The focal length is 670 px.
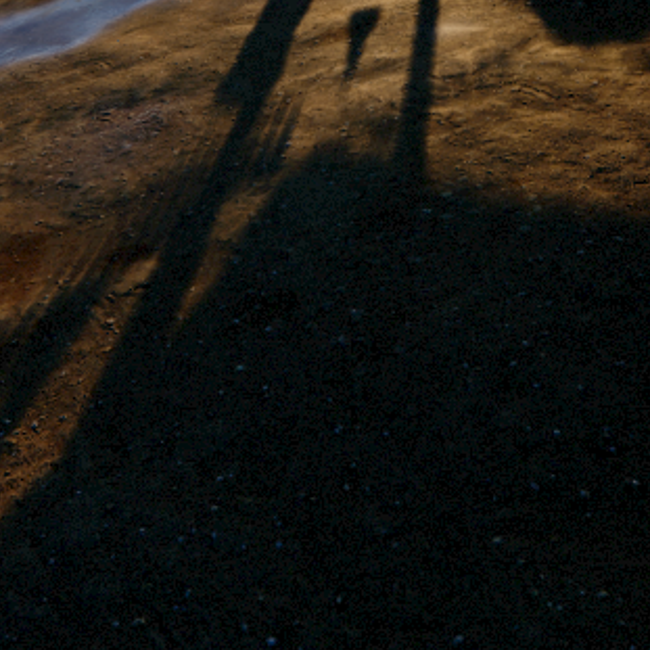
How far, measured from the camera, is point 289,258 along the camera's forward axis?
21.5 ft

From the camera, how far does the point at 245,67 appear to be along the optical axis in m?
10.2

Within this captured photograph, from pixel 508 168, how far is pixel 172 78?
18.6 feet

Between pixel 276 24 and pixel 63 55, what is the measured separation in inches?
154

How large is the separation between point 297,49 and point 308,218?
454 cm

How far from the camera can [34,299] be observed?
6794mm

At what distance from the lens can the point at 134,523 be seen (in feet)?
15.1

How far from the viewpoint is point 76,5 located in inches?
560

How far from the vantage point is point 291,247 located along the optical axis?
668 centimetres

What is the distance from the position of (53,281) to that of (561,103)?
235 inches

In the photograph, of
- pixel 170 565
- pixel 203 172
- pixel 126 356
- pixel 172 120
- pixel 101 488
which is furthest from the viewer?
pixel 172 120

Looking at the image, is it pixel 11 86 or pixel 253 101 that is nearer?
pixel 253 101

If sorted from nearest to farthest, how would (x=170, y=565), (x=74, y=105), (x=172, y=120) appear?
1. (x=170, y=565)
2. (x=172, y=120)
3. (x=74, y=105)

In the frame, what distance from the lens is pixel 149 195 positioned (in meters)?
7.97

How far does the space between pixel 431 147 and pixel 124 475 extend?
4.88 m

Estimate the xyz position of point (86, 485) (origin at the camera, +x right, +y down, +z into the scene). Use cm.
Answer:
(-179, 122, 490)

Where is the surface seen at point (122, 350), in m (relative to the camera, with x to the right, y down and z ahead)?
(-1.85, 0.24, 6.03)

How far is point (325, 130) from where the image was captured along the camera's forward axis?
827cm

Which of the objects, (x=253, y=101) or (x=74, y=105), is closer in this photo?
(x=253, y=101)

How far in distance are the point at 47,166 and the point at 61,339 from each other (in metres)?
3.69

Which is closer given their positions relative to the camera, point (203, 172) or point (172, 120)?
point (203, 172)

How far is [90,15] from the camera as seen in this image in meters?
13.5

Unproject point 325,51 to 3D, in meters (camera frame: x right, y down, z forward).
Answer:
(-0.02, -3.99, 10.11)
